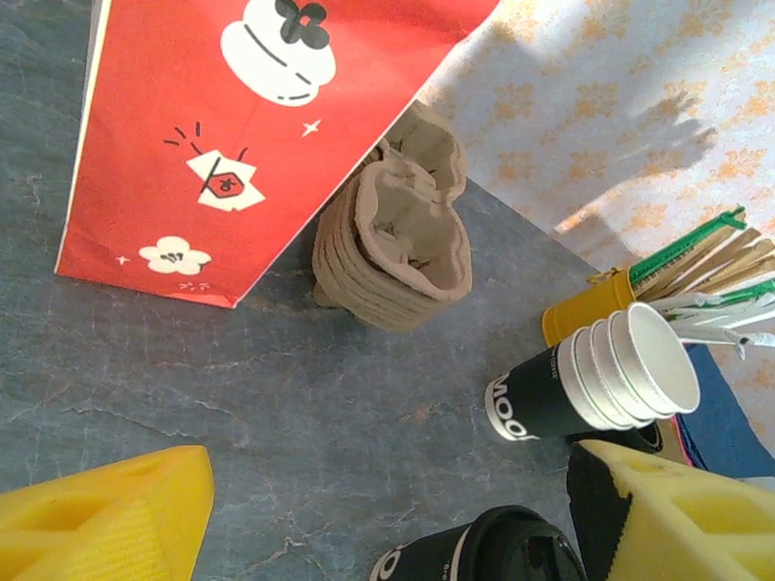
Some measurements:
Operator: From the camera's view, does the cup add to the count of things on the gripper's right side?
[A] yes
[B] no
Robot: A
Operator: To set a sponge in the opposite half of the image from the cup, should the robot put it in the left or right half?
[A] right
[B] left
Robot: B
